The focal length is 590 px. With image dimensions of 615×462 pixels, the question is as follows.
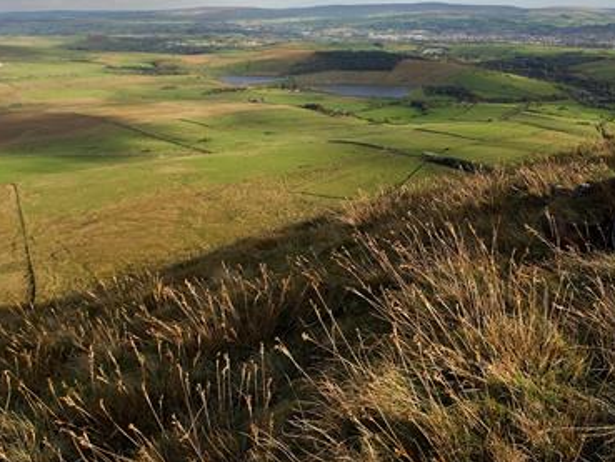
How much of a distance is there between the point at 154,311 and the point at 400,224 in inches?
128

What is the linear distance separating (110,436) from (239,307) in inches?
74.0

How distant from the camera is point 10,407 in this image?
5131 mm

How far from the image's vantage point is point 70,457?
383 cm

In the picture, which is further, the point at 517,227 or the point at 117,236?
the point at 117,236

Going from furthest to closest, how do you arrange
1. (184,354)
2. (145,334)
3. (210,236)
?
(210,236) > (145,334) > (184,354)

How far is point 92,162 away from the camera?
6943 cm

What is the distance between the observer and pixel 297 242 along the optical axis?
9750 millimetres

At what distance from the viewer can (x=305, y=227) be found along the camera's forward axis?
453 inches

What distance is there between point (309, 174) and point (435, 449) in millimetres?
49728

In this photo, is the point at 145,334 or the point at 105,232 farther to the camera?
the point at 105,232

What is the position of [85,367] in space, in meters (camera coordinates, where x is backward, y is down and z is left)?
(-5.33, 1.13, 1.79)

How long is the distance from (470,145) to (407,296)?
173 feet

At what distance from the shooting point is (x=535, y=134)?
5827 centimetres

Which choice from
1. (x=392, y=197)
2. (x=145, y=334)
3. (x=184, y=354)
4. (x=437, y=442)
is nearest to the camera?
(x=437, y=442)

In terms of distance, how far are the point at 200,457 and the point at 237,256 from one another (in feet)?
25.9

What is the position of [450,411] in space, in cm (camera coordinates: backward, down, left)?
(-268, 83, -67)

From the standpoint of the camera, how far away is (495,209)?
7517 millimetres

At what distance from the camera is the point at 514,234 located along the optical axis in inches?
219

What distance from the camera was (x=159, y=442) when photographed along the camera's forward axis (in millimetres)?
3407

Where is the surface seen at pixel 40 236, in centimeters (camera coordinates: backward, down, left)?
(-4435, 32, 1784)

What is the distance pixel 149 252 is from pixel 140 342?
1329 inches

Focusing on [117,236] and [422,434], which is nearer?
[422,434]
